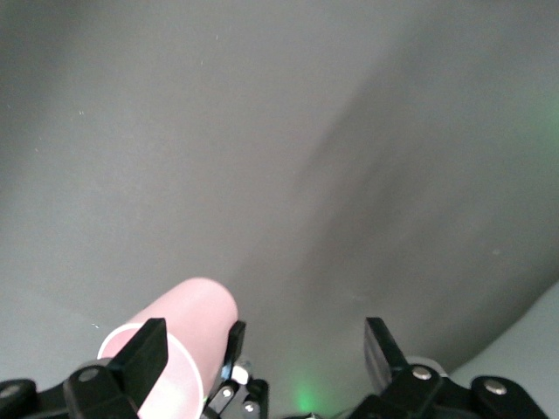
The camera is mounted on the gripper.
point (245,62) depth (from camera)	20.1 inches.
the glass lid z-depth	Not visible.
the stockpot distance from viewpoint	Not in this picture.
far object the cup vs point (391,310)	Point (391,310).
